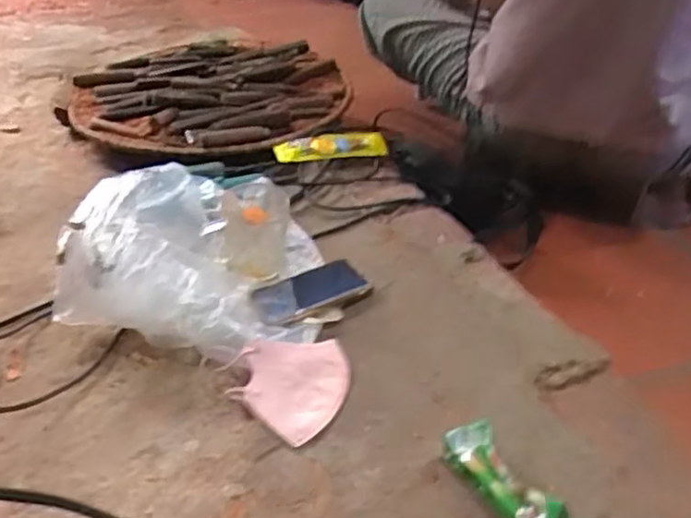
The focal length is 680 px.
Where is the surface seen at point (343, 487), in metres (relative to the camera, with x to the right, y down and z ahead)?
(-0.003, 0.211, 0.647)

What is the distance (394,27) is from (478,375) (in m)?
0.70

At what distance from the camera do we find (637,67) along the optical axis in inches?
35.75

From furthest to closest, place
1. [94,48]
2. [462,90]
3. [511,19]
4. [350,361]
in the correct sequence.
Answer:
[94,48], [462,90], [511,19], [350,361]

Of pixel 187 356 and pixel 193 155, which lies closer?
pixel 187 356

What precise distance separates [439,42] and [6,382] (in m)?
0.83

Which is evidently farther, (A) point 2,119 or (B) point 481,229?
(A) point 2,119

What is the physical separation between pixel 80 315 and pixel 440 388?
409mm

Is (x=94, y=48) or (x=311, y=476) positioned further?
(x=94, y=48)

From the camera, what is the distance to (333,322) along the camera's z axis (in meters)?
0.80

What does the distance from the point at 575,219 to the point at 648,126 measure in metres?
0.19

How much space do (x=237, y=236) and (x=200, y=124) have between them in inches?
10.60

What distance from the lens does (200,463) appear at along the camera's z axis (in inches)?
26.03

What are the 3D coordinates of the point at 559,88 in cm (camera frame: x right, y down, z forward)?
(29.7, -23.9, 96.6)

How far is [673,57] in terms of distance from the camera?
2.919 ft

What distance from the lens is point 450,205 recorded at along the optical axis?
99.9 centimetres

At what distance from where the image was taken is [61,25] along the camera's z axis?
66.21 inches

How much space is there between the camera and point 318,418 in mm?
696

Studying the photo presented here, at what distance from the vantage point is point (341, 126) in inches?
43.69

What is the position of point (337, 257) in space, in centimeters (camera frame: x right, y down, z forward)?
(-1.1, -0.3, 88.3)

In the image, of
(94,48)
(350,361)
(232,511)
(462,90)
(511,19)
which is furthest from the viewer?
(94,48)

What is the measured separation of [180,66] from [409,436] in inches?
34.25

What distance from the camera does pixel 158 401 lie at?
2.373ft
